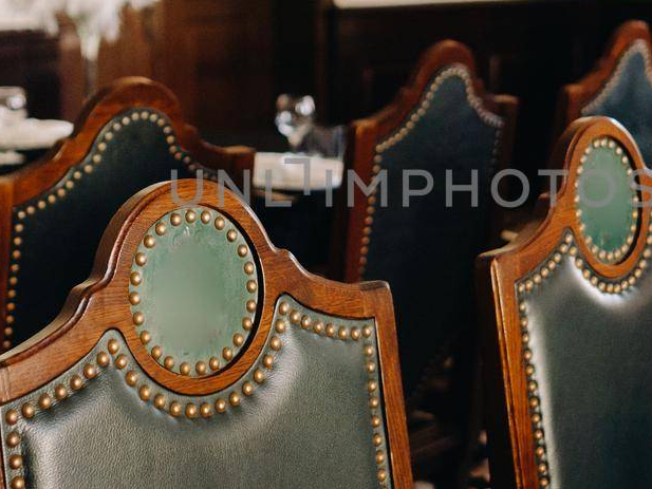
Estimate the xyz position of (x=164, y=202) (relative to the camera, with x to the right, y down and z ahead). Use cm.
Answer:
(-13, -3, 120)

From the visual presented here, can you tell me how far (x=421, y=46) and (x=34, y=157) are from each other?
3.74 metres

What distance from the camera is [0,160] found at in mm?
3662

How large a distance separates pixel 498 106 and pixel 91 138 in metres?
1.00

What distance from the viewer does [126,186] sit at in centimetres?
226

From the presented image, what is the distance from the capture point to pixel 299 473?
1.29 meters

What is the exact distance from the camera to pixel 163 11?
634 cm

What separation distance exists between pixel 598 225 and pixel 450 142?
1.20 metres

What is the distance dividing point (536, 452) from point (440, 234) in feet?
4.30

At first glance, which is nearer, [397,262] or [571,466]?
[571,466]

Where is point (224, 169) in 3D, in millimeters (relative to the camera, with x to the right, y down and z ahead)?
(-161, -120, 2453)

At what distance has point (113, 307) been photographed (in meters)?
1.17

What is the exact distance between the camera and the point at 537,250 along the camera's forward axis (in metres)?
1.54

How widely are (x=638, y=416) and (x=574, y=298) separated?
0.17 meters

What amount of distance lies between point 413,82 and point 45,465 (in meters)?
1.70

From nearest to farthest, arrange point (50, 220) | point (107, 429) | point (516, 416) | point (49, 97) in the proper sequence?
point (107, 429) → point (516, 416) → point (50, 220) → point (49, 97)

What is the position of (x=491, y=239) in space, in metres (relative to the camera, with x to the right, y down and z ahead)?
(0.32, -0.01, 2.94)

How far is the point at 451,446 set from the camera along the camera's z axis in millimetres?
2796

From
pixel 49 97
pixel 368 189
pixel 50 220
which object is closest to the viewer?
pixel 50 220

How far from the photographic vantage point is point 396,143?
269 cm

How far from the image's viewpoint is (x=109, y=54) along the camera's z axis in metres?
6.00

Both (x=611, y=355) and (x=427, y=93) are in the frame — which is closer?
(x=611, y=355)

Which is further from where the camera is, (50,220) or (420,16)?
(420,16)
